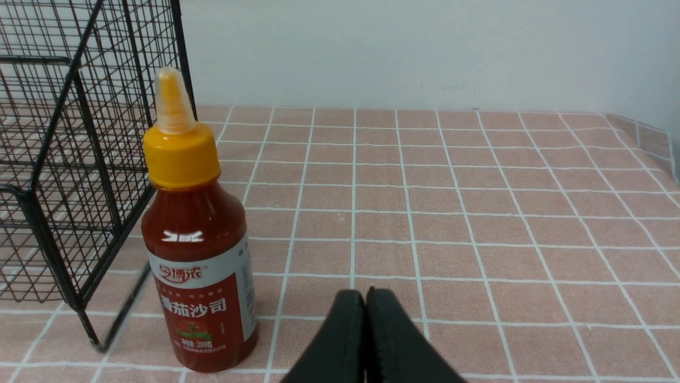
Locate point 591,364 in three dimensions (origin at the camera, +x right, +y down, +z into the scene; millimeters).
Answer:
(145, 99, 292)

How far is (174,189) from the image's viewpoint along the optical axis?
216 mm

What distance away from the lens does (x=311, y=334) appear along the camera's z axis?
1.006ft

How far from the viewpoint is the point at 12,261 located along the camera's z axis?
35.7cm

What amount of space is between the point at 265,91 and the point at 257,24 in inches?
3.14

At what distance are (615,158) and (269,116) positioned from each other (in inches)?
15.08

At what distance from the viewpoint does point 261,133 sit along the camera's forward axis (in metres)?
0.537

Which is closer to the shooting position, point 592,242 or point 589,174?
point 592,242

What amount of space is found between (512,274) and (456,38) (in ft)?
0.988

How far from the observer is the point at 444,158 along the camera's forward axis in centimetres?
49.8

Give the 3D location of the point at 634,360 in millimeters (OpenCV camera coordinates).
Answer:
(173, 98, 294)

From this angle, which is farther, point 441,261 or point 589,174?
point 589,174

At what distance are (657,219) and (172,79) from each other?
406mm

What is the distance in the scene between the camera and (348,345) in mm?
87

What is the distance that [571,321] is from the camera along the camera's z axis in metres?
0.320

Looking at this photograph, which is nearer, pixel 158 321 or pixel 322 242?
pixel 158 321

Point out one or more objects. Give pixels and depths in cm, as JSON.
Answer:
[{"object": "red sauce bottle", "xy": [198, 250], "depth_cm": 22.6}]

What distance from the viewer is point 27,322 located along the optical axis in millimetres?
311
